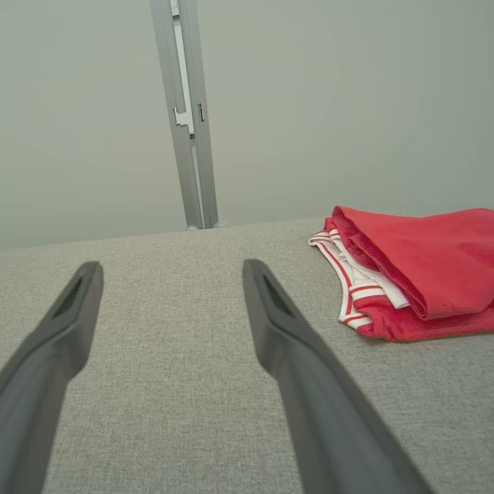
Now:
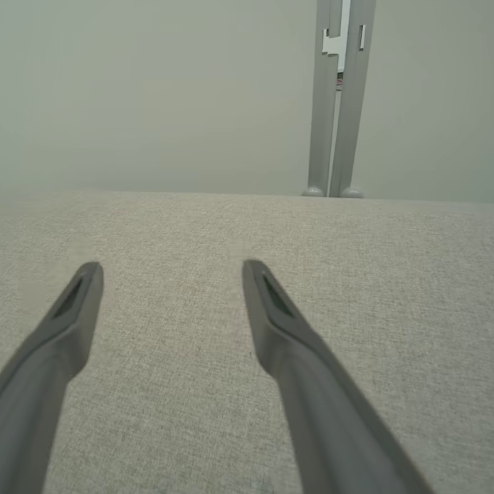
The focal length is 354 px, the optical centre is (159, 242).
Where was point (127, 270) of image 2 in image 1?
[32, 302]
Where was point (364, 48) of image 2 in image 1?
[204, 119]
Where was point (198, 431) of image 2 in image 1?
[86, 390]
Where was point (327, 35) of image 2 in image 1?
[177, 112]
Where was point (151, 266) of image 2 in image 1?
[51, 297]
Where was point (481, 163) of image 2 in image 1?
[301, 193]
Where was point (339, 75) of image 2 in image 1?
[191, 137]
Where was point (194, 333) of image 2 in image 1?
hidden
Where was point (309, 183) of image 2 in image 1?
[188, 222]
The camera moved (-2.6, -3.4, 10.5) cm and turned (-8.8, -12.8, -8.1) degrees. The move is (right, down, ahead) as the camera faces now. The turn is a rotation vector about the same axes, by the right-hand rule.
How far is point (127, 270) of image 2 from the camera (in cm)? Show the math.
Match in image 1: (32, 302)
Lens distortion: small
With the camera's turn undone = (32, 302) rotated by (8.8, 12.8, 8.1) degrees = (114, 233)
Shift in y = 233 - 270 = -37 px
Pixels from centre = 233 - 242 = -9 px
Depth = (focal length * move down - pixels from centre * move ahead) / shift = (354 * (-3.4) - (-9) * 10.5) / (-37) = (-1203.6 - (-94.5)) / (-37) = -1109.1 / (-37) = 30.0 cm
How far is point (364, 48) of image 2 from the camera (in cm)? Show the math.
Match in image 1: (204, 119)
Lens distortion: too large to triangulate
Depth by eye ~ 51.4 cm
